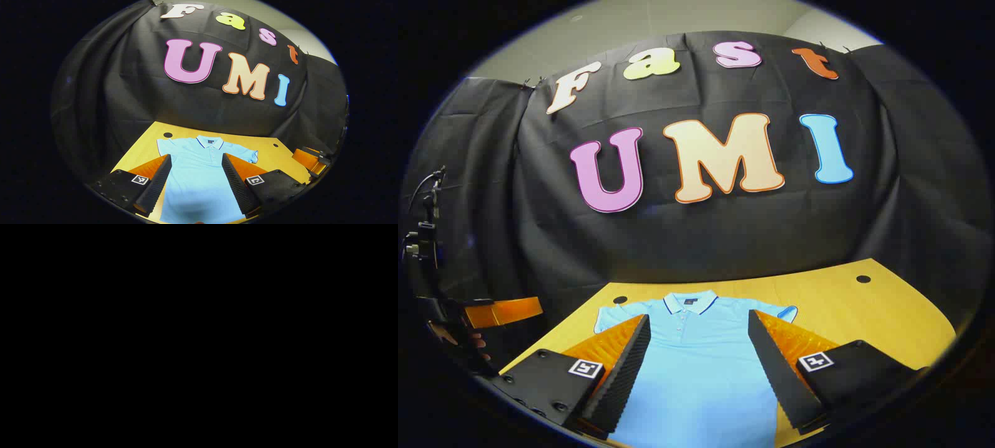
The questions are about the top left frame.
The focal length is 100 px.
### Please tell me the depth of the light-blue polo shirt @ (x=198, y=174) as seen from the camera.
roughly 29.8 cm

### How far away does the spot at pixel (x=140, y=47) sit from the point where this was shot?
roughly 38.9 cm

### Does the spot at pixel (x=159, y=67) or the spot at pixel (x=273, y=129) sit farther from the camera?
the spot at pixel (x=273, y=129)

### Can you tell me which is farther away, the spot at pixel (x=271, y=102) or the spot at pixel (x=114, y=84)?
the spot at pixel (x=271, y=102)

